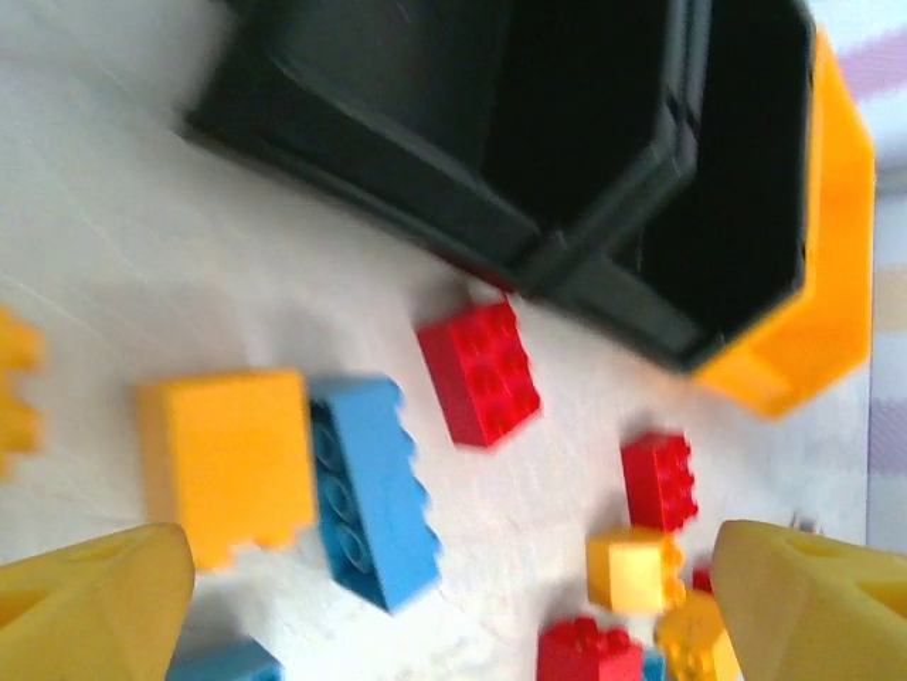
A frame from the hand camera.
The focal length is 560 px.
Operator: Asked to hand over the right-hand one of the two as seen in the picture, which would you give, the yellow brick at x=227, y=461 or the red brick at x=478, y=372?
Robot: The red brick
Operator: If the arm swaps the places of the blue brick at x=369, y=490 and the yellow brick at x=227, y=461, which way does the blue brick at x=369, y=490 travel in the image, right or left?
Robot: Left
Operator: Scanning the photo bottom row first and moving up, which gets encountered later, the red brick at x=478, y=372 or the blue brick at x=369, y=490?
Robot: The red brick
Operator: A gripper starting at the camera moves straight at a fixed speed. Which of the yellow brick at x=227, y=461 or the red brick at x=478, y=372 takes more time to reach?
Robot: The red brick
